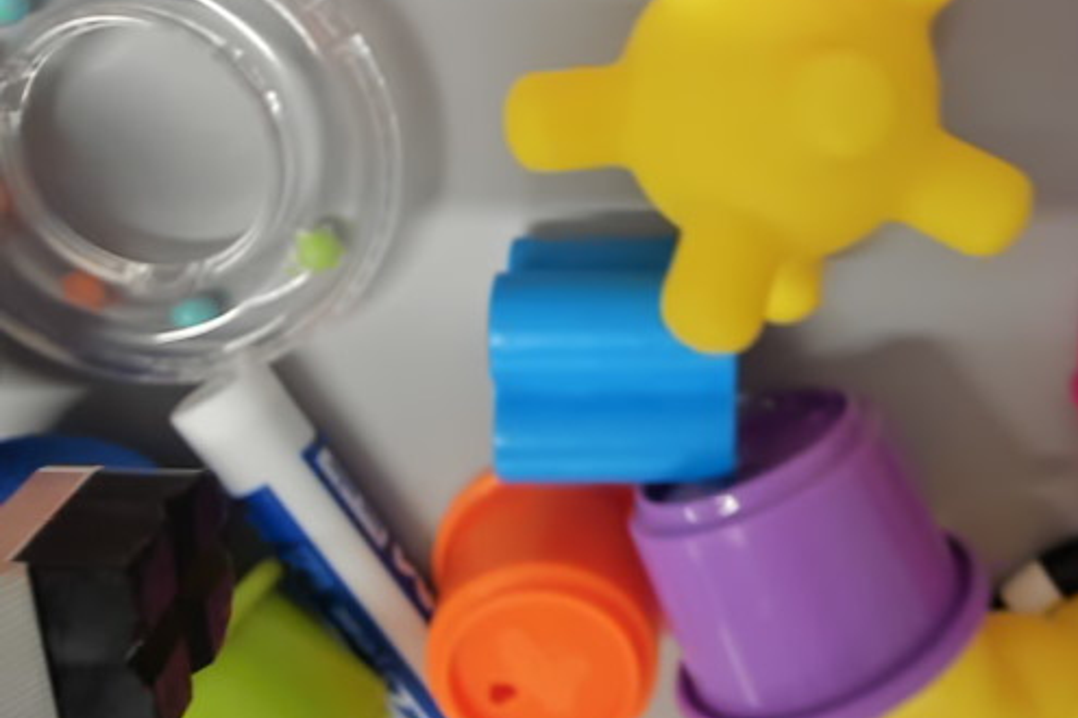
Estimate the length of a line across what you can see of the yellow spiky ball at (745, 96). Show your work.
True size ≈ 6.5 cm
Opposite edges: (505, 122), (938, 76)
Size in pixels = √((938 − 505)² + (122 − 76)²) = 435 px
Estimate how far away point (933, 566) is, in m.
0.18
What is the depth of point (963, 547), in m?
0.20
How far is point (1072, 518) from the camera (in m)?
0.22
